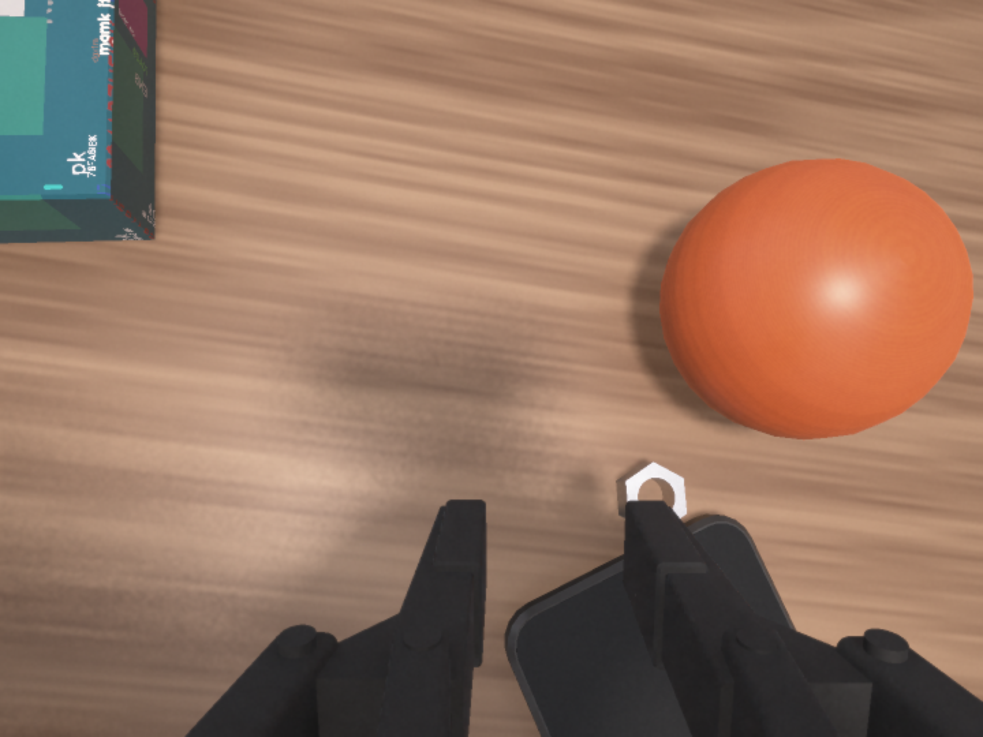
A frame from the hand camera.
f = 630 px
(1) Left of the end effector or right of it, where's the nut?
(A) right
(B) left
Solution: A
(2) Say how far the tool tip is from the spot at pixel x=918, y=382.
(A) 2.0 centimetres
(B) 8.2 centimetres
(C) 3.2 centimetres
(D) 5.1 centimetres
Solution: B
(3) Gripper needs to face the ball. What's the shift across and up/down?
(A) 5.1 centimetres to the left; 4.7 centimetres up
(B) 5.1 centimetres to the right; 4.7 centimetres down
(C) 5.1 centimetres to the left; 4.7 centimetres down
(D) 5.1 centimetres to the right; 4.7 centimetres up
Solution: D
(4) How far off is the spot at pixel x=335, y=414 from the hand's fingertips?
(A) 3.7 centimetres
(B) 7.3 centimetres
Solution: B
(5) how to center the jaws on the spot at pixel x=49, y=586? left or right, up or down, how much
(A) 11.9 centimetres to the right; 2.3 centimetres up
(B) 11.9 centimetres to the left; 2.3 centimetres down
(C) 11.9 centimetres to the left; 2.3 centimetres up
(D) 11.9 centimetres to the right; 2.3 centimetres down
Solution: B
(6) What advance is still needed to bring the fingertips level with the nut?
(A) 21.4 centimetres
(B) 4.4 centimetres
(C) 9.8 centimetres
(D) 2.0 centimetres
Solution: B
